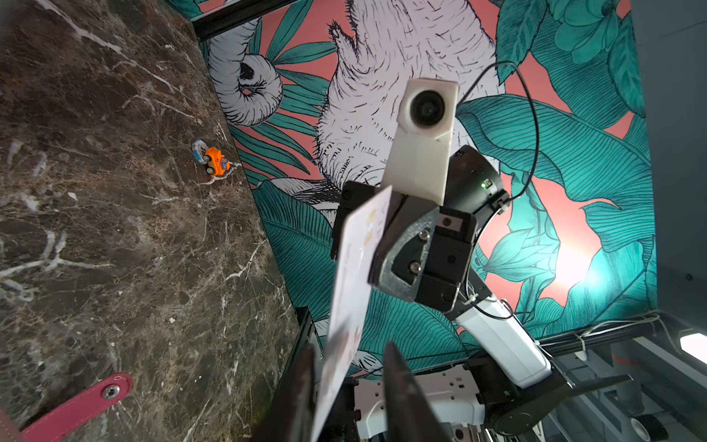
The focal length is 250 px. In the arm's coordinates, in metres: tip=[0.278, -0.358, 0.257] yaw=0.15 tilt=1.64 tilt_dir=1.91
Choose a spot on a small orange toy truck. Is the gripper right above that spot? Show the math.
Small orange toy truck: pixel (217, 161)
Where the gripper would land: left of the image
Error right in the image ~ -0.118 m (measured in the arm's xy plane; from this camera angle, the point appears right of the landing spot)
Error up in the image ~ 0.370 m
Image right, in the arm's axes = (cos(yaw), sin(yaw)) = (cos(0.15), sin(0.15)) = (0.989, 0.149)
Image up, in the arm's axes = (-sin(yaw), cos(yaw)) = (-0.149, 0.989)
Move = error right * image right + error up * image up = -0.118 * (0.989, 0.149) + 0.370 * (-0.149, 0.989) = (-0.172, 0.348) m
Target = tip + move = (0.278, -0.358) + (-0.172, 0.348) = (0.106, -0.010) m
Distance to move = sqrt((-0.172)**2 + 0.348**2) = 0.388 m
Lined up (within 0.02 m)? 0.388 >= 0.02, so no
